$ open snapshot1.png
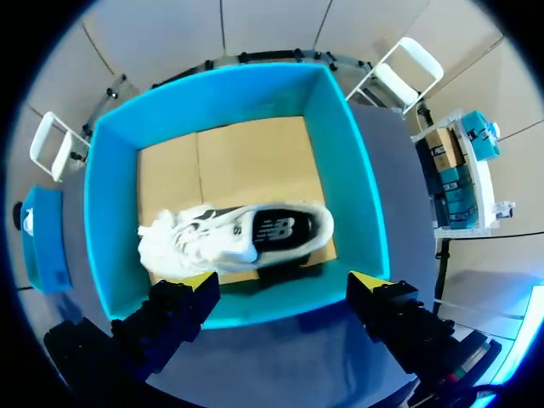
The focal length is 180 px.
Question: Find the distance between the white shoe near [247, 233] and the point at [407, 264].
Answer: 378 millimetres

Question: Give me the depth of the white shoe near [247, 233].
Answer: 171 millimetres

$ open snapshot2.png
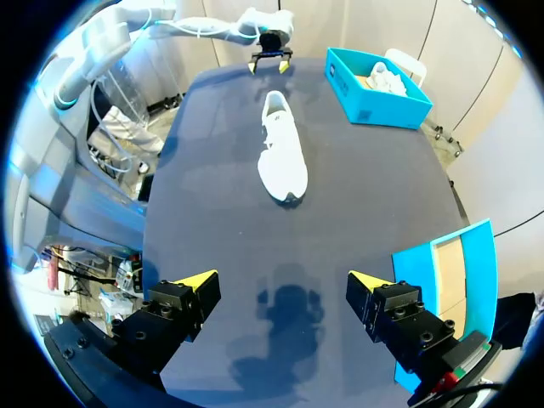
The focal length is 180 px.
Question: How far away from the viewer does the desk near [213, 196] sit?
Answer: 425 millimetres

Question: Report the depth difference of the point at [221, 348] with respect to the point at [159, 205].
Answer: -127 millimetres

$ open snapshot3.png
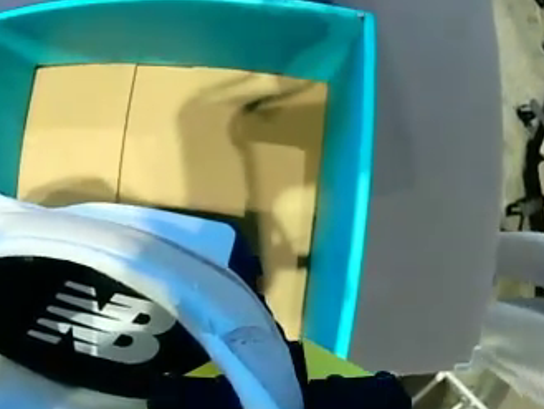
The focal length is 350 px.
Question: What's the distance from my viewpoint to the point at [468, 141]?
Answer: 372 millimetres

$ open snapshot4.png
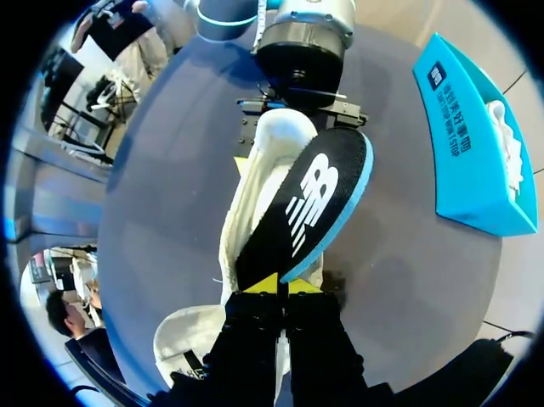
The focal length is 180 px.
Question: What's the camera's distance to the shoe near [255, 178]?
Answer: 141 millimetres

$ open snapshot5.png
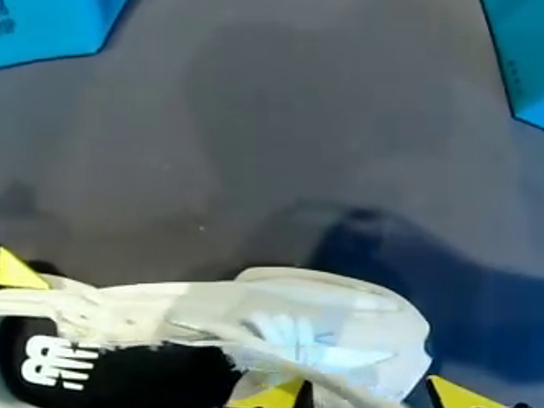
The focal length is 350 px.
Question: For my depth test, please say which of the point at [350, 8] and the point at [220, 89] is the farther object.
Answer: the point at [350, 8]

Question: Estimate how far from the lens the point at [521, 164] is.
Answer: 276 millimetres

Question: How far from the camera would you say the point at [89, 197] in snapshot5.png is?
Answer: 226 millimetres

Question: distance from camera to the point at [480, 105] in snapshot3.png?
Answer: 372 millimetres

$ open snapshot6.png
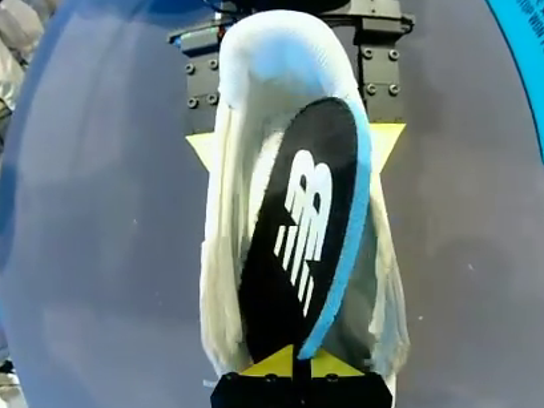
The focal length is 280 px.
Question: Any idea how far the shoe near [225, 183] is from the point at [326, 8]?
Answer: 99 millimetres

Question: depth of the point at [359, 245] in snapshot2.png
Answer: 370 millimetres

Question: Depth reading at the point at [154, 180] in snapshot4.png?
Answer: 241 millimetres

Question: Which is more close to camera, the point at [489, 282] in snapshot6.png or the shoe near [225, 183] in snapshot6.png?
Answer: the shoe near [225, 183] in snapshot6.png

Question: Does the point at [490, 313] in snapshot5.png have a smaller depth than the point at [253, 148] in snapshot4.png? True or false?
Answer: false

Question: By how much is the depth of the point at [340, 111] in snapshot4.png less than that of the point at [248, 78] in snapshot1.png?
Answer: 54 millimetres

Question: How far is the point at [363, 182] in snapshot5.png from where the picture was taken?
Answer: 249 millimetres

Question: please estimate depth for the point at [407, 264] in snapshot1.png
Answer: 331 millimetres

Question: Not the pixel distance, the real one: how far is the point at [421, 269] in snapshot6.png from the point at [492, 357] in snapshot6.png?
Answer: 114 millimetres

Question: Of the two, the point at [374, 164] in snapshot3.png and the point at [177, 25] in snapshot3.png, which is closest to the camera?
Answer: the point at [177, 25] in snapshot3.png

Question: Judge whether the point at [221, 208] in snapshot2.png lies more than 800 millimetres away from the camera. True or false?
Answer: false

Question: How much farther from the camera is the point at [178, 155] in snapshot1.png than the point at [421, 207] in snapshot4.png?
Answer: 71 millimetres

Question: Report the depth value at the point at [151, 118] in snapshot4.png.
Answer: 264 millimetres

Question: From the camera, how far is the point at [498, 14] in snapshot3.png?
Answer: 1158 millimetres

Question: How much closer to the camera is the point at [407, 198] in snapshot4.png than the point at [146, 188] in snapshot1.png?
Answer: 52 millimetres

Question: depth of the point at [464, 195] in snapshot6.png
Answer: 176 millimetres

